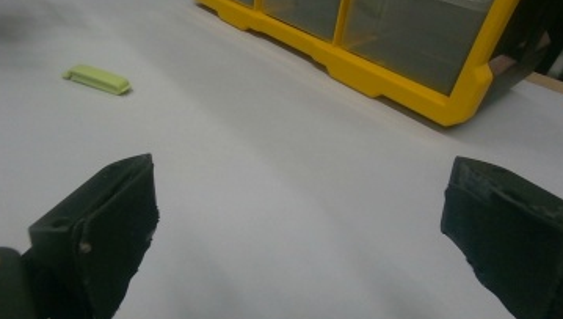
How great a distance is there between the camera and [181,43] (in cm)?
36.4

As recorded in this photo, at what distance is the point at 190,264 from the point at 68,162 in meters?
0.11

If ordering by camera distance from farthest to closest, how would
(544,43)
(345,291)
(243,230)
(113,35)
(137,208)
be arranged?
(113,35) > (544,43) > (243,230) > (345,291) > (137,208)

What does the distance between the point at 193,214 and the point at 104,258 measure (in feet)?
0.39

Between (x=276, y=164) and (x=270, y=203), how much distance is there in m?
0.04

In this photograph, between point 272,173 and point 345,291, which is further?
point 272,173

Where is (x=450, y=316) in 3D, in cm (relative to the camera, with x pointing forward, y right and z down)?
(15.8, 7.6, 7.1)

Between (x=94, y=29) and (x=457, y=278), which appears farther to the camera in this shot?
(x=94, y=29)

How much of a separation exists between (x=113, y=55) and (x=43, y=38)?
8.9cm

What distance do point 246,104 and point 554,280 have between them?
0.24m

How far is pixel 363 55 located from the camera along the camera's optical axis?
0.31 metres

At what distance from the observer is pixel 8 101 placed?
25.1 centimetres

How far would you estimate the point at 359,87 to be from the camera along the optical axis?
12.23 inches

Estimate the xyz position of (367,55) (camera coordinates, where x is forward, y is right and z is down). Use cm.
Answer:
(30.8, 7.7, -9.3)

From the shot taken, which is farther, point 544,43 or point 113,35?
point 113,35

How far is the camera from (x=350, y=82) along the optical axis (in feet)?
1.03

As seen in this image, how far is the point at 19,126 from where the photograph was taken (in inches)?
9.04

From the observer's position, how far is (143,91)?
11.02 inches

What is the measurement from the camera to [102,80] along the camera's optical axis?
26.9 centimetres

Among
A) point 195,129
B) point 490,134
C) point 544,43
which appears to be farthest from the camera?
point 544,43

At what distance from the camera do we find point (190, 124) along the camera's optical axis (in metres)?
0.25

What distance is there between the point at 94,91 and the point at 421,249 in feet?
0.87

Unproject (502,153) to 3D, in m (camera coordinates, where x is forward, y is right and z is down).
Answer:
(0.262, 0.165, -0.005)
